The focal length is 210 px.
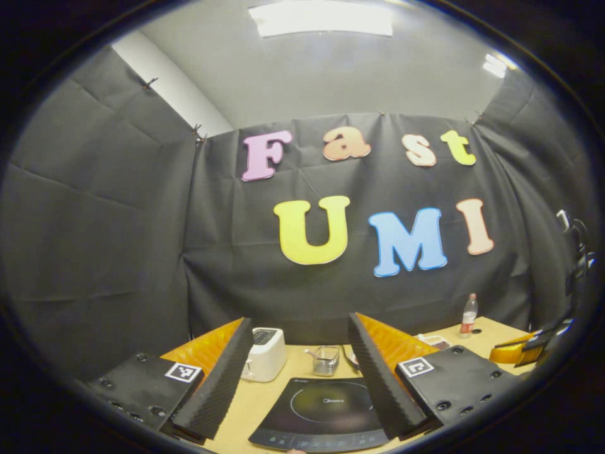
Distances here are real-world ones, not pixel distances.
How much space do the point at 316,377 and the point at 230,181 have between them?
1.129 metres

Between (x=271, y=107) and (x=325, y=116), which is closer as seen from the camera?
(x=325, y=116)

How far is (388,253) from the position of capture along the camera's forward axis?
33.58 inches

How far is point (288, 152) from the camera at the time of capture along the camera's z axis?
104.7 centimetres

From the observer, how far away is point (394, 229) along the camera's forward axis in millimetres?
871

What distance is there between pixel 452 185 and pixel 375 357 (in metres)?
1.161

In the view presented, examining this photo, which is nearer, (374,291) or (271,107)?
(374,291)

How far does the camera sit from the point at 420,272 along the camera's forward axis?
2.644 feet

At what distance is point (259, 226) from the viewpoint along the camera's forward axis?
962 millimetres

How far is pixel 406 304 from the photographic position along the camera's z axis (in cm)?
78.8

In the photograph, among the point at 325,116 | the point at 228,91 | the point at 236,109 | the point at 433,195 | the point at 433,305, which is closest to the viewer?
the point at 433,305

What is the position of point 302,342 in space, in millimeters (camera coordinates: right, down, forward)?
(5, 628, 826)

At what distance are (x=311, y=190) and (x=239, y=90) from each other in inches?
73.33

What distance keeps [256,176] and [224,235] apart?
39.6 centimetres

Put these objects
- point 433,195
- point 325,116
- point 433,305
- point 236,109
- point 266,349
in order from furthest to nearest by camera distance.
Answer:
point 236,109 → point 325,116 → point 433,195 → point 433,305 → point 266,349

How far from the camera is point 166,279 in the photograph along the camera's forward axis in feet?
2.452

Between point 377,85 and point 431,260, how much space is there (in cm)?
215.8

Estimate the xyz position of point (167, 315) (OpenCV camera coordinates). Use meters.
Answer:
(-0.612, 0.461, 0.688)

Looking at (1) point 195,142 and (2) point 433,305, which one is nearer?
(2) point 433,305

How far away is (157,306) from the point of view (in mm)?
645

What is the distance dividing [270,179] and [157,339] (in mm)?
1057

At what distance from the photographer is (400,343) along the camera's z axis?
92 mm

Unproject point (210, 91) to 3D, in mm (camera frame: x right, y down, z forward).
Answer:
(-1015, -1758, 1621)
